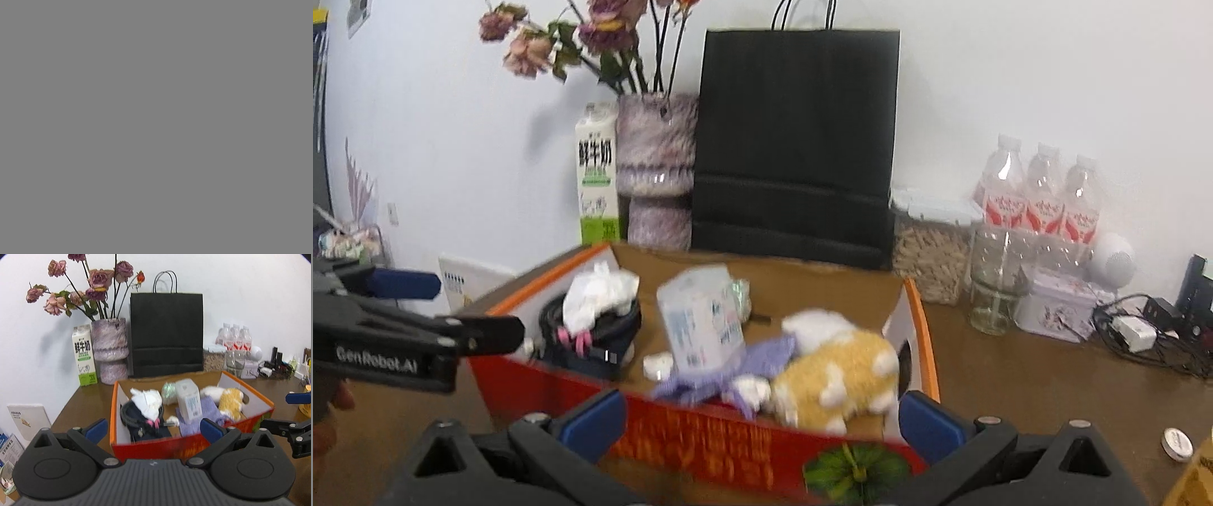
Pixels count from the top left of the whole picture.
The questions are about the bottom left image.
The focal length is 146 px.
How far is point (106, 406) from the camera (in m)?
0.40
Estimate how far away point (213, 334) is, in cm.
59.6
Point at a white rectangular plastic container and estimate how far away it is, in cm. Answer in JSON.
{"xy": [188, 402], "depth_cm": 27.8}
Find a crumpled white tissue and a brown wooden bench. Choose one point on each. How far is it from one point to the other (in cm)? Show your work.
Crumpled white tissue: at (148, 404), depth ≈ 26.3 cm
Brown wooden bench: at (82, 401), depth ≈ 42.2 cm
Difference across the image ≈ 22.3 cm
Depth difference = 42.2 - 26.3 = 15.9 cm
Total distance = √(difference across the image² + depth difference²) = √(22.3² + 15.9²) = 27.4 cm
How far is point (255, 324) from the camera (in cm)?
58.2
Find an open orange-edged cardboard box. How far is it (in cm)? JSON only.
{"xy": [155, 446], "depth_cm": 18.7}
